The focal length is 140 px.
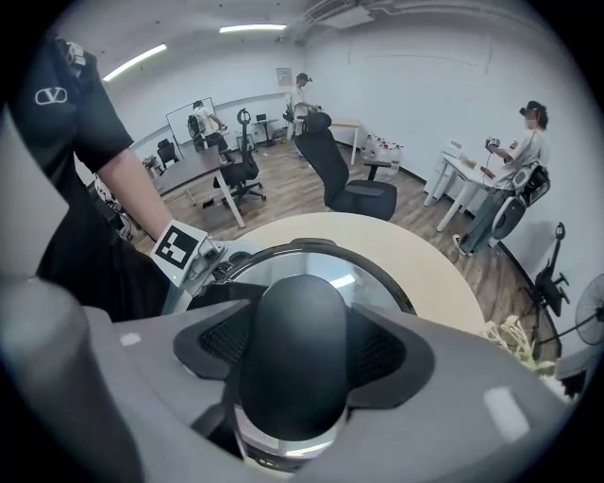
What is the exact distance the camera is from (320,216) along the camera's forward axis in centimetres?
55.4

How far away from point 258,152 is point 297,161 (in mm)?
1549

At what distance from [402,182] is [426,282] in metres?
2.368

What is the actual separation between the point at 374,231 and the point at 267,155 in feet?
11.754

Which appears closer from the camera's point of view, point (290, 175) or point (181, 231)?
point (181, 231)

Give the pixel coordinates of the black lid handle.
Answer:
(293,358)

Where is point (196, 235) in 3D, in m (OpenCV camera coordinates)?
(-0.160, -0.002, 0.191)

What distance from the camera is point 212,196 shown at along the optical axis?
2.204 metres

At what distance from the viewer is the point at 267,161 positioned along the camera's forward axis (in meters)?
2.927

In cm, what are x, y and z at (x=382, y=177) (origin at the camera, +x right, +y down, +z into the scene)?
(138.6, -99.8, 213.3)

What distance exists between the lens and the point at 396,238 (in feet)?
1.531

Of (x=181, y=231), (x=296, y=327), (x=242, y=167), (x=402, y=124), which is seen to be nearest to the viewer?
(x=296, y=327)

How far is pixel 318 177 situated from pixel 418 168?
1.791 m

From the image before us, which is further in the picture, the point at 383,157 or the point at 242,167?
the point at 383,157

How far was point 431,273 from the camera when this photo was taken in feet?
1.195

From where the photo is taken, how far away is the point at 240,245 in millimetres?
243

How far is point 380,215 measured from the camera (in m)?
0.959

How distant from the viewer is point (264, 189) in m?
2.157
